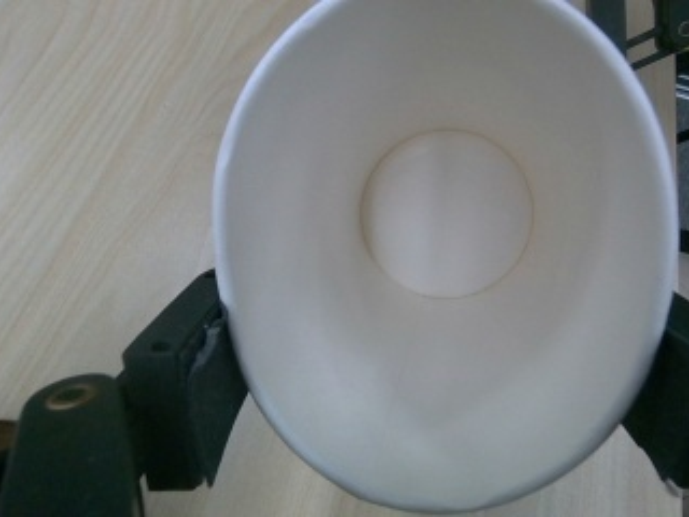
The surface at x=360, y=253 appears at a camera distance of five inches.
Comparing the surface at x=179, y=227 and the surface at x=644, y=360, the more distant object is the surface at x=179, y=227.
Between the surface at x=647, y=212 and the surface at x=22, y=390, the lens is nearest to the surface at x=647, y=212.
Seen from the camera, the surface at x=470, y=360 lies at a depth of four inches.
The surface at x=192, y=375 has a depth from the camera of three inches.
